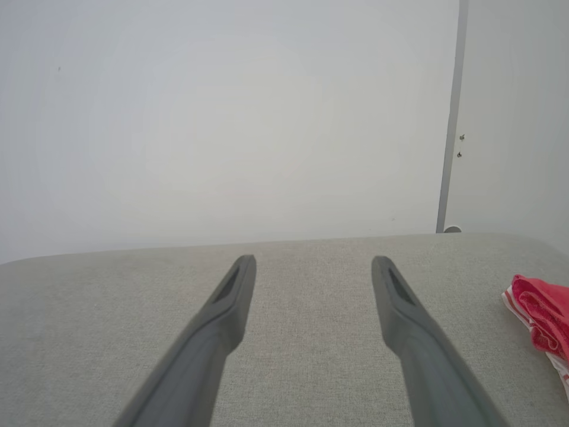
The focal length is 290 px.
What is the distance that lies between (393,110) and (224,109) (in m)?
0.341

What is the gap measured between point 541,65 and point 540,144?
0.528 feet

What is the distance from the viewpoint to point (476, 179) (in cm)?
64.7

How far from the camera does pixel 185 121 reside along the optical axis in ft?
2.117

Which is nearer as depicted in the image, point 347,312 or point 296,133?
point 347,312

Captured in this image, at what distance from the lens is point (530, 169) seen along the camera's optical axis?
24.31 inches

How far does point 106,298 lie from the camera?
0.413 m

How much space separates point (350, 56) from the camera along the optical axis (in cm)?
55.3

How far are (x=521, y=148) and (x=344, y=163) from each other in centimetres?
39.8

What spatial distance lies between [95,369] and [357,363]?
26.5cm

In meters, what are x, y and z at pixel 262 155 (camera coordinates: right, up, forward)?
(-0.047, 0.125, 0.649)

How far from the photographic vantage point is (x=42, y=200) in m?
0.767

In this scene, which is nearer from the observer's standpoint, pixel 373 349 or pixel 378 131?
pixel 373 349

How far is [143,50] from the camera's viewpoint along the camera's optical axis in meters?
0.604

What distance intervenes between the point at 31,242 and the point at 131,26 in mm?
628

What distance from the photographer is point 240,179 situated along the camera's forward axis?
677 millimetres

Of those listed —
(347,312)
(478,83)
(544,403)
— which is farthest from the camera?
(478,83)

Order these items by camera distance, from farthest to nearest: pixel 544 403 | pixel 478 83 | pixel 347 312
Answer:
pixel 478 83 > pixel 347 312 > pixel 544 403

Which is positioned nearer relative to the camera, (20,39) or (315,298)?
(315,298)

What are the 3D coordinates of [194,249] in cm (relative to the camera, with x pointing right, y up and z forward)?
(-16.0, -6.6, 53.7)

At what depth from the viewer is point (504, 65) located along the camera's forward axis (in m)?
0.550

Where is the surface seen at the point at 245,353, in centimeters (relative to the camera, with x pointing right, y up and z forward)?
(-4.0, -14.0, 28.6)

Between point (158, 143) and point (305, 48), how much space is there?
14.39 inches
